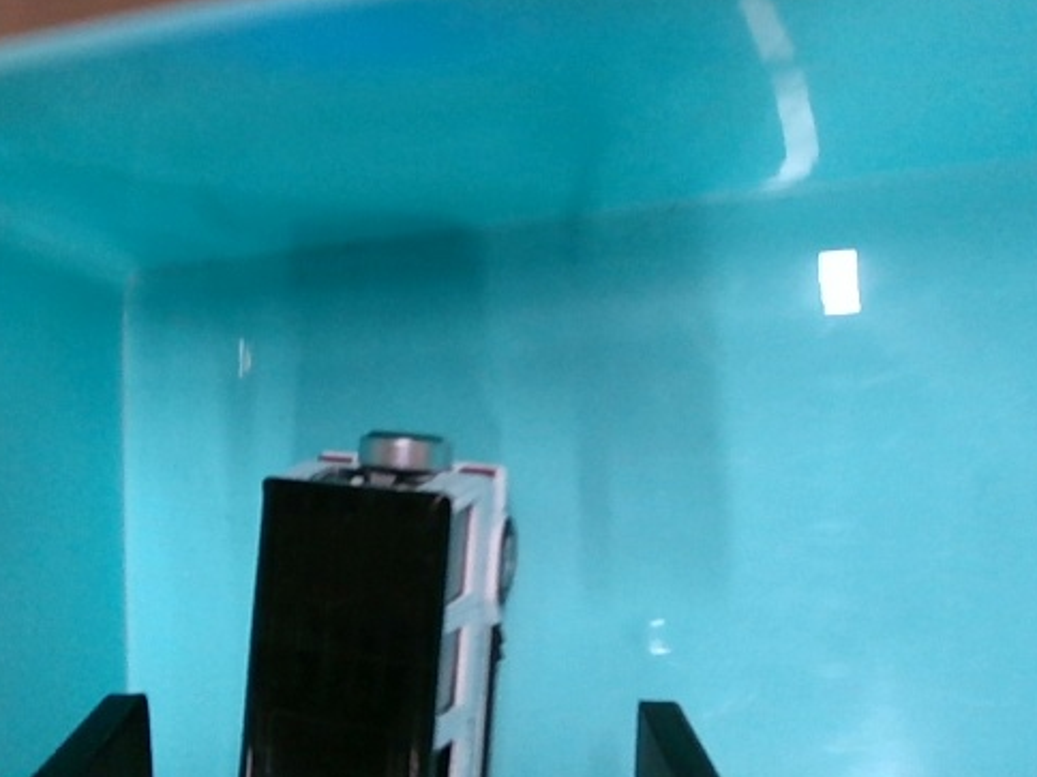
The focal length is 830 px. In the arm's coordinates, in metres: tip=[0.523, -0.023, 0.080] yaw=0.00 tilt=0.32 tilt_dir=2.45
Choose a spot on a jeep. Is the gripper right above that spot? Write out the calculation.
Jeep: pixel (378, 671)
Where the gripper would land: (411, 708)
Offset right in the image ≈ -0.007 m
Offset up in the image ≈ 0.007 m
Image right, in the arm's axes = (cos(yaw), sin(yaw)) = (cos(0.00), sin(0.00)) = (1.000, 0.000)
Image up, in the arm's axes = (-sin(yaw), cos(yaw)) = (0.000, 1.000)
Move = offset right × image right + offset up × image up = -0.007 × (1.000, 0.000) + 0.007 × (0.000, 1.000) = (-0.007, 0.007) m
Goal = tip + move = (0.523, -0.023) + (-0.007, 0.007) = (0.516, -0.016) m
Distance to move = √((-0.007)² + 0.007²) = 0.010 m
Lined up (within 0.02 m)? 0.010 < 0.02, so yes
